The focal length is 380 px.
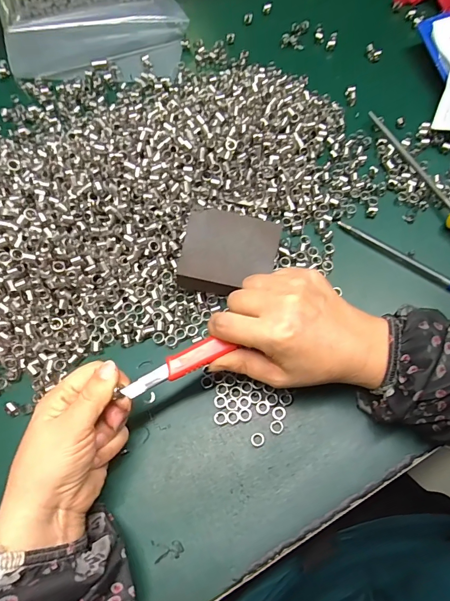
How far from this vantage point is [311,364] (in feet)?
0.81

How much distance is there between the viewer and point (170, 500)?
28.7 cm

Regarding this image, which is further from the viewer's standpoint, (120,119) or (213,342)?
(120,119)

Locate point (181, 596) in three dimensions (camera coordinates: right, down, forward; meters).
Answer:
(-0.031, 0.213, 0.258)

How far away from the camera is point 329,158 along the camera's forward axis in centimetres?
40.9

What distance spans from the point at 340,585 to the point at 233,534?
0.324 ft

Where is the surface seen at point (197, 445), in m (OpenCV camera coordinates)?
(-0.021, 0.119, 0.302)

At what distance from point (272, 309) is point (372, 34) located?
447mm

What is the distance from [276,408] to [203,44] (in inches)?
17.43

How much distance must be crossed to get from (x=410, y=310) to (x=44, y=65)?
0.50m

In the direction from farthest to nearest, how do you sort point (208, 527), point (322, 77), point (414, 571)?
point (322, 77) > point (208, 527) > point (414, 571)

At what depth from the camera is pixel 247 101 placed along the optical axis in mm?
410

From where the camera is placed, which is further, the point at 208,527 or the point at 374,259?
the point at 374,259

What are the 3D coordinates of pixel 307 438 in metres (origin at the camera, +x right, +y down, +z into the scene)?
(0.068, 0.113, 0.296)

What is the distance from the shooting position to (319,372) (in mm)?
250

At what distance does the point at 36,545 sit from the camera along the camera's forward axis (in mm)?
226

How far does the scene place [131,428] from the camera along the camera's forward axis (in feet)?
1.03

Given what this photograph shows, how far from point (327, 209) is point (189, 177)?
0.451 feet

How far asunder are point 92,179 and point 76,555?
30.0 cm

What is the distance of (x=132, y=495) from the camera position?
0.29 meters

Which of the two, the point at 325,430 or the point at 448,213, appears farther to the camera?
the point at 448,213

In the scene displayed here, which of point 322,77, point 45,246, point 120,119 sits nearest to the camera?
point 45,246

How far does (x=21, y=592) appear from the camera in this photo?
204 mm
